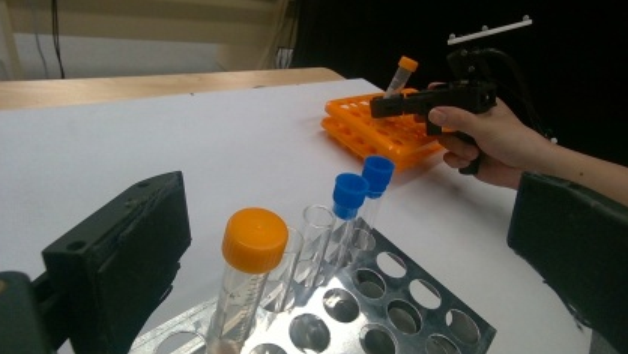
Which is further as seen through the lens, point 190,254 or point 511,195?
point 511,195

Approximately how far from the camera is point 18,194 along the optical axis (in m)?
0.241

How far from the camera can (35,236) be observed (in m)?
0.219

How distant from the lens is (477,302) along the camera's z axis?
28.8cm

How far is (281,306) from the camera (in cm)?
15.0

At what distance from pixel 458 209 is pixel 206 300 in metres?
0.313

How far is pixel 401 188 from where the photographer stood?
0.404 meters

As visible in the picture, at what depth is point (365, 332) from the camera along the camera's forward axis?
15.2 cm

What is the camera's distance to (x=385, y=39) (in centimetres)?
130.4

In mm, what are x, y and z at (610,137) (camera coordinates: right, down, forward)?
(781, -105, 853)

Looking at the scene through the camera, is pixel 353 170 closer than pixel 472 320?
No

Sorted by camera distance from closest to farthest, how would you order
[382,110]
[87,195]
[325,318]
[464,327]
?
[325,318] < [464,327] < [87,195] < [382,110]

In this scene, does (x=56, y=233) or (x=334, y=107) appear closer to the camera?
(x=56, y=233)

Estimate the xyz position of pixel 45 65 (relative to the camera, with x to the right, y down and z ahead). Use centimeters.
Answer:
(-104.5, -43.7, 126.0)

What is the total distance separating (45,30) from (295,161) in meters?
1.368

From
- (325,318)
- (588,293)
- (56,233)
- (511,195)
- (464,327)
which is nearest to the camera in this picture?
(588,293)

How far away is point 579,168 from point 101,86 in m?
0.572

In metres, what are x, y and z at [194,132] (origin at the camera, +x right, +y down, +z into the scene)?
(-0.136, -0.051, 0.372)

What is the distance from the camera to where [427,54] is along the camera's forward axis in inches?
46.65

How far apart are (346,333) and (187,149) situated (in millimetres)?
266

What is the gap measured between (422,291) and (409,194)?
22.0cm

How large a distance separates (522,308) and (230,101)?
0.414 metres

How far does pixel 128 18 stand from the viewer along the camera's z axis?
1349mm
